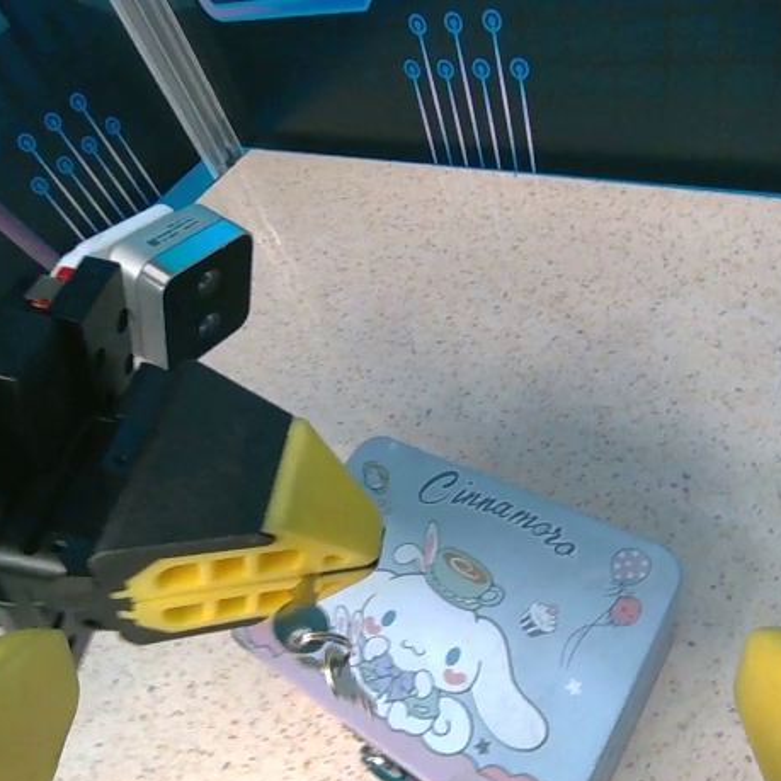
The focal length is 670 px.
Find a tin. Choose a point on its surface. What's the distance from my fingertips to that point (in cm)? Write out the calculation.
Where the fingertips would meet: at (403, 662), depth ~ 9.3 cm
Tin: at (562, 596), depth ~ 27.8 cm
Ahead = object depth - fingertip depth = 27.8 - 9.3 = 18.5 cm
Right of the fingertips ~ 6.9 cm
Down from the fingertips ~ 4.1 cm
Distance = sqrt(ahead**2 + right**2 + down**2) = sqrt(18.5**2 + 6.9**2 + 4.1**2) = 20.2 cm
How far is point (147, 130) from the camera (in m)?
0.78
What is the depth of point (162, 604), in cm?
15.9
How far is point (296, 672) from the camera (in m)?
0.29
